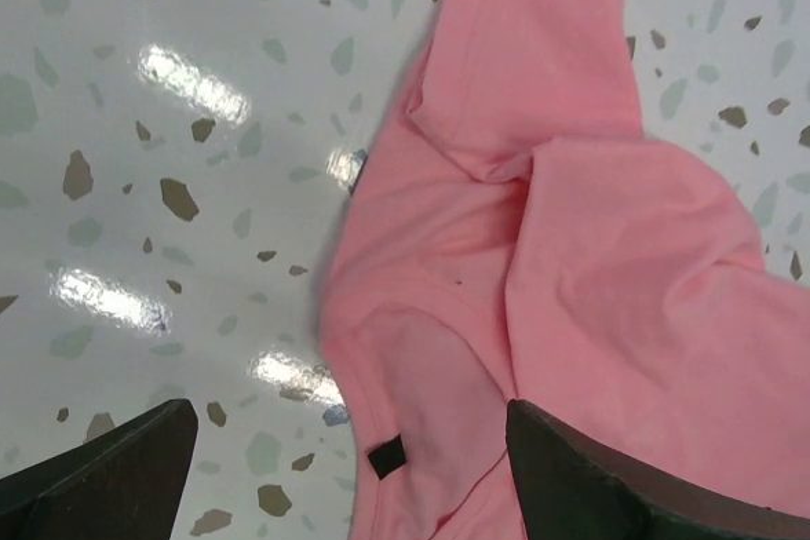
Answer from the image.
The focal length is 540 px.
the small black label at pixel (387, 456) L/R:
Right.
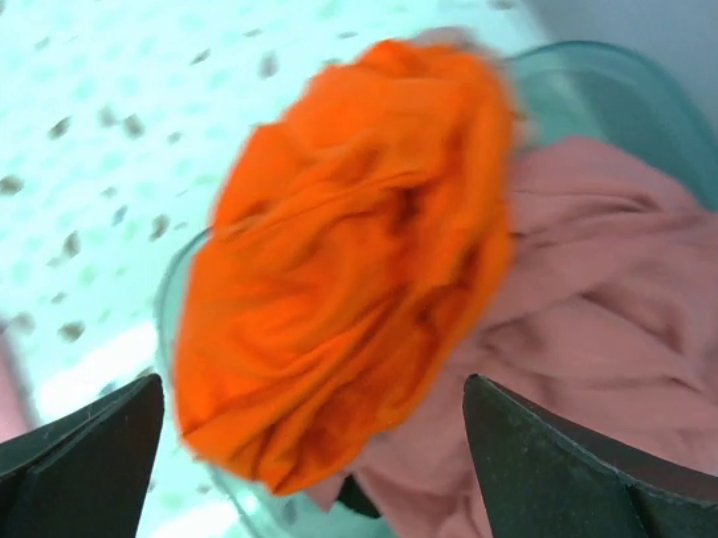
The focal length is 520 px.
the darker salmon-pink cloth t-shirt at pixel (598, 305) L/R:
Right.
